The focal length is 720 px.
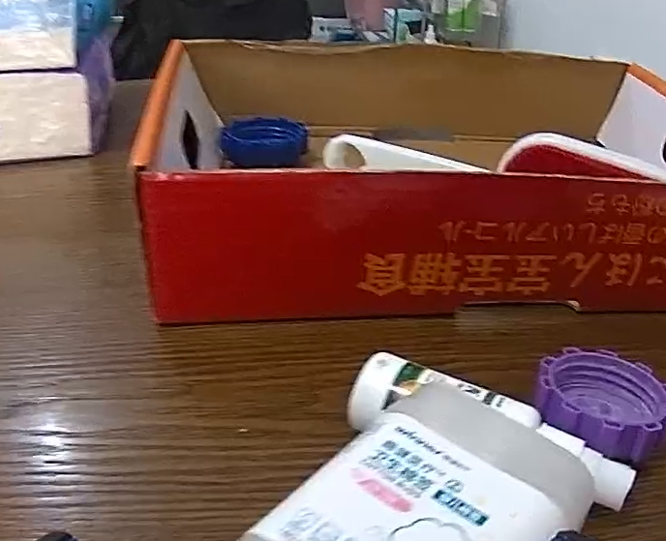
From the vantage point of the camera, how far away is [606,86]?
0.504 meters

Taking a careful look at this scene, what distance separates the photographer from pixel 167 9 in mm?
1704

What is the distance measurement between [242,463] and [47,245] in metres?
0.189

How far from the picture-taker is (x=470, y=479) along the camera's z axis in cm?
17.8

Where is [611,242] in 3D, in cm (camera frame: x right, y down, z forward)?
(12.2, -1.5, 30.4)

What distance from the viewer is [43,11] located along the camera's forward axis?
1.327 feet

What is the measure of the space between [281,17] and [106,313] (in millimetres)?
1499

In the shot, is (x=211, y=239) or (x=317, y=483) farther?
(x=211, y=239)

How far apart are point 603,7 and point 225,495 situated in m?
1.594

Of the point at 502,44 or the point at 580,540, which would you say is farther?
the point at 502,44

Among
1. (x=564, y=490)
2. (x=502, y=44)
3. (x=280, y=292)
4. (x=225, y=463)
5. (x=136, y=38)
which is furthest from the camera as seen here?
(x=502, y=44)

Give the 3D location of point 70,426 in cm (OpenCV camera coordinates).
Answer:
(-9.6, 5.5, 24.6)

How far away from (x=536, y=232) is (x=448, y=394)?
117mm

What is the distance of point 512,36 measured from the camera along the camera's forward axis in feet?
6.609

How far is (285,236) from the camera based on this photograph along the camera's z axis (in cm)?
28.4

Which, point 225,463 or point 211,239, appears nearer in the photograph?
point 225,463

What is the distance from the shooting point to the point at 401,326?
1.019 feet

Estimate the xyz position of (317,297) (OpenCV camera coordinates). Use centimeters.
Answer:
(-0.7, 1.1, 30.2)

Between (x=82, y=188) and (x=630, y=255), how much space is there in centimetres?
31.0

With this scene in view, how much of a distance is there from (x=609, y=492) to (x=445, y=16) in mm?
1916

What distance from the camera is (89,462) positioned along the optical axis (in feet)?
0.761

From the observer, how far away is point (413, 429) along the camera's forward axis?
192 mm

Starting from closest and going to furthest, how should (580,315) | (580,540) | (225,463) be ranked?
(580,540)
(225,463)
(580,315)
